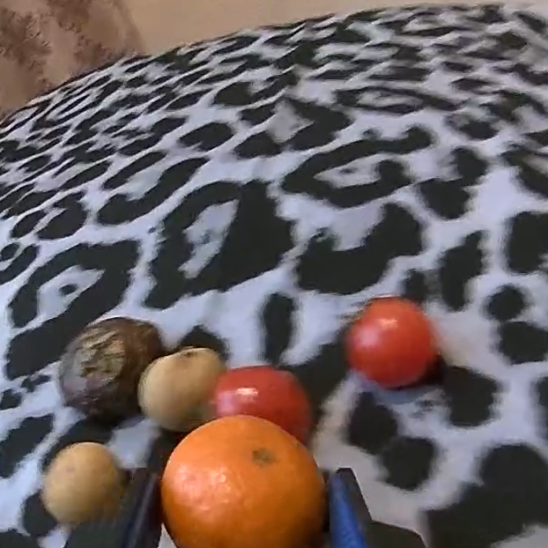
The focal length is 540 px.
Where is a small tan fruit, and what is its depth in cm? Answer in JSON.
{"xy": [174, 389], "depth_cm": 16.6}
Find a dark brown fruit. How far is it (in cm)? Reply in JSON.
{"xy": [105, 362], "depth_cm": 18.1}
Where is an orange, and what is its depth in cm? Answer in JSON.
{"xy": [242, 489], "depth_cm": 10.7}
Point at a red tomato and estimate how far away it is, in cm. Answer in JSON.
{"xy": [388, 342], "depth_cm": 15.3}
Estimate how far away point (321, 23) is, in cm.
37.7
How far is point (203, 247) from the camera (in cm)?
23.1
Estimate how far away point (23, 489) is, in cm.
18.1
